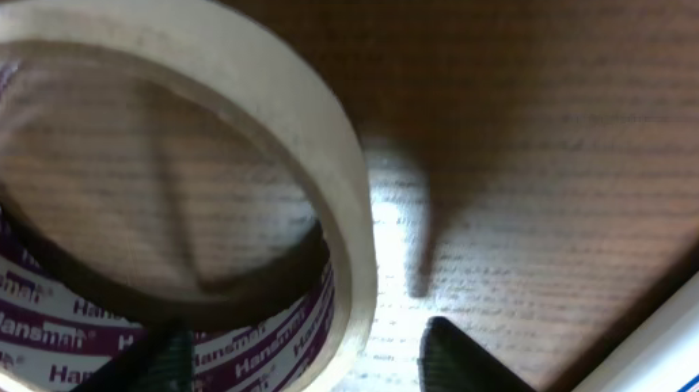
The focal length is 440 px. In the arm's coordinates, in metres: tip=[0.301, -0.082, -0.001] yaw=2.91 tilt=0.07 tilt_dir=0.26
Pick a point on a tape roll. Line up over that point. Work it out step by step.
Tape roll: pixel (144, 27)
Spot straight below the gripper: (298, 339)
Offset right in the picture ≈ -0.018 m
Offset up in the picture ≈ 0.066 m
Picture right, in the arm's axes = (cos(yaw), sin(yaw)) = (cos(2.91), sin(2.91)) = (-0.973, 0.230)
Picture up, in the arm's axes = (-sin(yaw), cos(yaw)) = (-0.230, -0.973)
Move = offset right * picture right + offset up * picture up = -0.018 * (-0.973, 0.230) + 0.066 * (-0.230, -0.973) = (0.002, -0.068) m
Goal = tip + move = (0.301, -0.082) + (0.002, -0.068) = (0.303, -0.150) m
Distance to move = sqrt(0.002^2 + (-0.068)^2) = 0.068 m
Lined up to begin with (within 0.02 m)? 0.068 >= 0.02, so no
